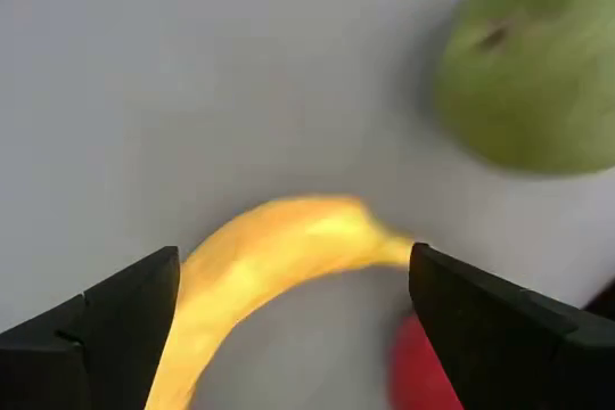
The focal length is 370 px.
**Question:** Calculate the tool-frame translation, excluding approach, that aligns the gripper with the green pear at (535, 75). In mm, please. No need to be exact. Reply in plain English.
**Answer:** It's 66 millimetres right and 53 millimetres up.

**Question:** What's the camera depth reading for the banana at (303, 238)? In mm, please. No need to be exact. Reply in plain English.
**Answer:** Approximately 146 millimetres.

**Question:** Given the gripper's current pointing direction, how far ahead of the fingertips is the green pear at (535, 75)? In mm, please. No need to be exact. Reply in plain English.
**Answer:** About 15 millimetres along the axis.

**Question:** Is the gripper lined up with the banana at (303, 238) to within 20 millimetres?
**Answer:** Yes.

